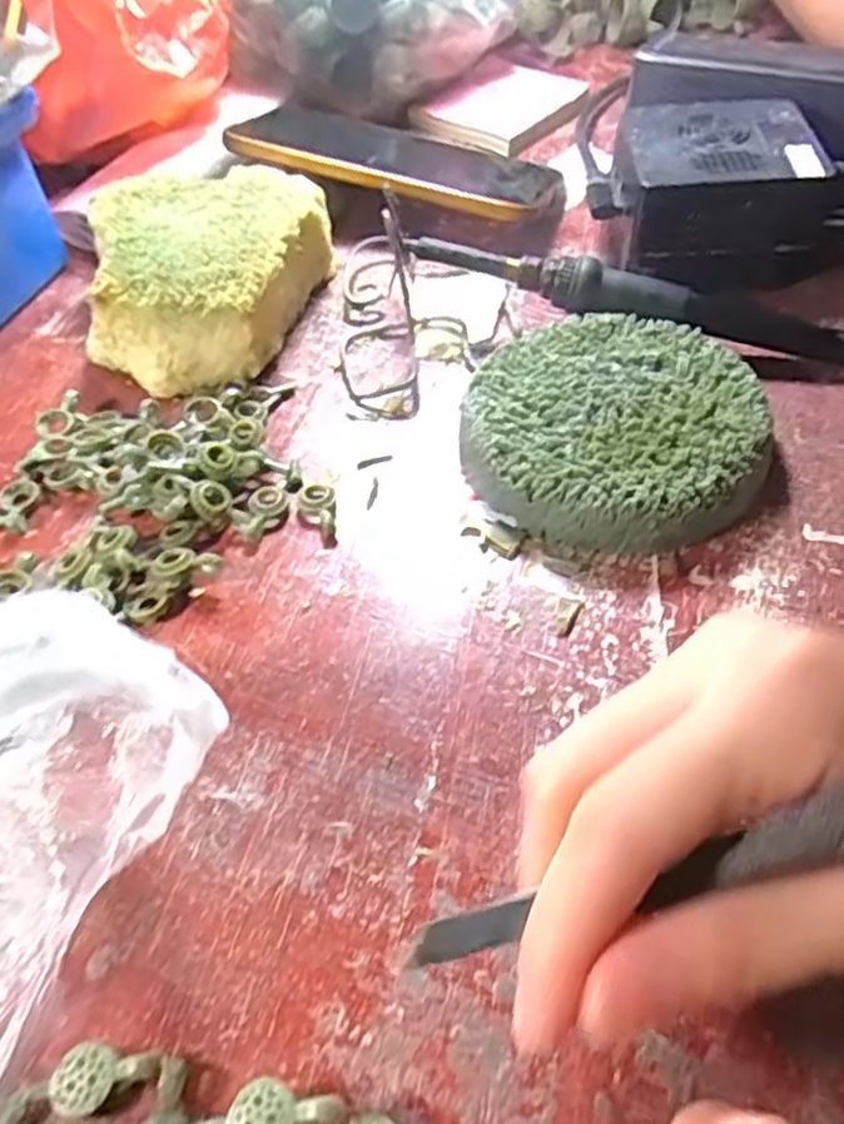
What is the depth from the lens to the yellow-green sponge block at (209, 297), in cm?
34.9
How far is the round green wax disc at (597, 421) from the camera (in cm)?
28.7
